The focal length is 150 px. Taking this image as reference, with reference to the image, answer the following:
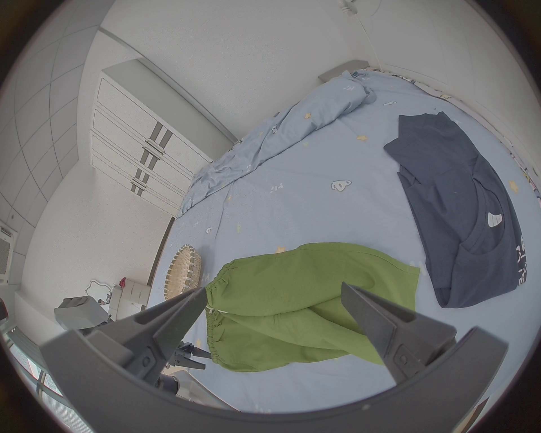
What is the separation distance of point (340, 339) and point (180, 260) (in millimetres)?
729

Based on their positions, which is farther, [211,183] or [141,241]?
[141,241]

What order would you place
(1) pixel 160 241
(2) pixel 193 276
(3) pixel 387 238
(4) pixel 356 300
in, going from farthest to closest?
(1) pixel 160 241 > (2) pixel 193 276 > (3) pixel 387 238 > (4) pixel 356 300

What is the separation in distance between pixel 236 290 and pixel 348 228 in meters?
0.293

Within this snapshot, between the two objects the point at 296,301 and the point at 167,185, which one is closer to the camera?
the point at 296,301

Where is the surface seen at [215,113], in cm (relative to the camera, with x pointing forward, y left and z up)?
(136.8, 61.6, 116.0)

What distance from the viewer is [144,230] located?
2.698m

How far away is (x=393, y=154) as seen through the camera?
0.277 meters

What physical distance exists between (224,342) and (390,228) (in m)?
0.452

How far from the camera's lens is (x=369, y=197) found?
0.936 feet

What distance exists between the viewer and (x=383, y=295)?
0.565 feet

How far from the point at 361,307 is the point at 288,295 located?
0.205 m

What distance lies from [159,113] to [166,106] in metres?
0.149

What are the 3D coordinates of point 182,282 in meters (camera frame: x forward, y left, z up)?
(0.590, 0.411, -0.309)

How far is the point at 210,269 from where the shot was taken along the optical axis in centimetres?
51.1

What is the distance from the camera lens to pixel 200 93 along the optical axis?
3.822ft

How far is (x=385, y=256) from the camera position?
20.1 centimetres

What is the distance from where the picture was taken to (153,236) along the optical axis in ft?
9.421

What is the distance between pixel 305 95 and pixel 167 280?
1.818 m

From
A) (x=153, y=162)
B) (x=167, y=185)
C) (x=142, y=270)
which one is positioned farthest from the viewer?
(x=142, y=270)

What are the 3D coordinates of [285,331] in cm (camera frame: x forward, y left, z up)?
(20.7, -2.7, -19.4)

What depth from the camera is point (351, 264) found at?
229 millimetres

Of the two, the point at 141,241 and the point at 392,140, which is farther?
the point at 141,241
